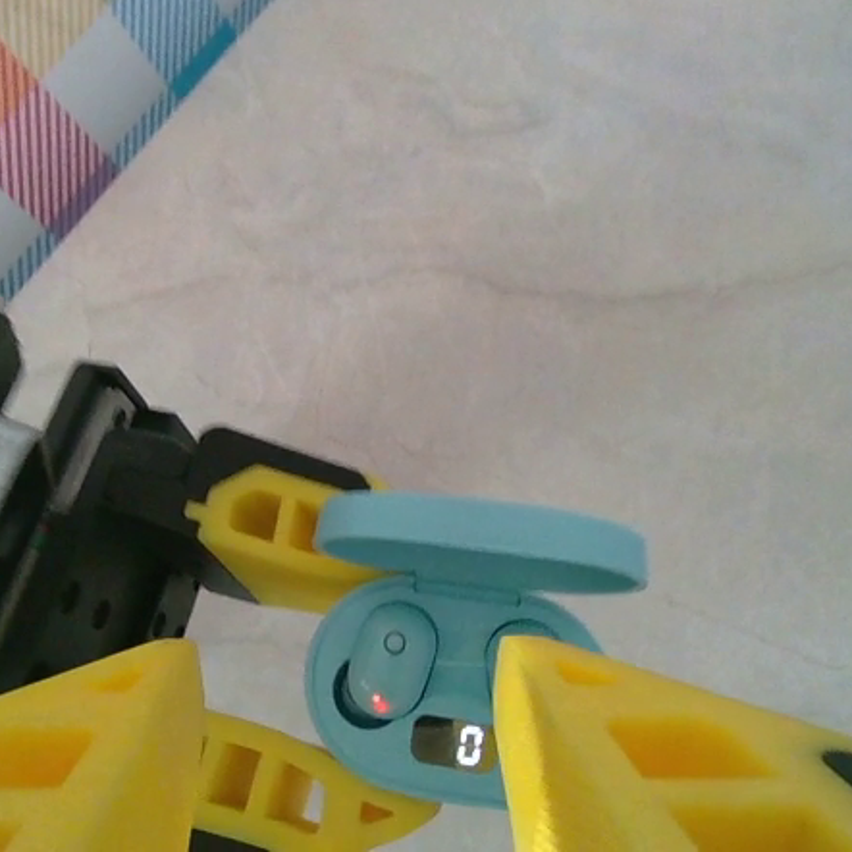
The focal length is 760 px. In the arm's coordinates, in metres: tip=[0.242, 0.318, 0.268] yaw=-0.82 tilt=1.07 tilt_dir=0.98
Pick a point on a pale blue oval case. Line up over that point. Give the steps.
Pale blue oval case: at (405, 650)
Spot straight below the gripper: (471, 738)
Offset right in the image ≈ -0.009 m
Offset up in the image ≈ 0.015 m
Image right, in the arm's axes = (cos(yaw), sin(yaw)) = (cos(-0.82), sin(-0.82)) = (0.682, -0.731)
Image up, in the arm's axes = (-sin(yaw), cos(yaw)) = (0.731, 0.682)
Move = offset right × image right + offset up × image up = -0.009 × (0.682, -0.731) + 0.015 × (0.731, 0.682) = (0.005, 0.017) m
Target = tip + move = (0.242, 0.318) + (0.005, 0.017) = (0.247, 0.335) m
Length of the move = √(0.005² + 0.017²) = 0.018 m
Lined up to begin with (within 0.02 m)? 0.018 < 0.02, so yes
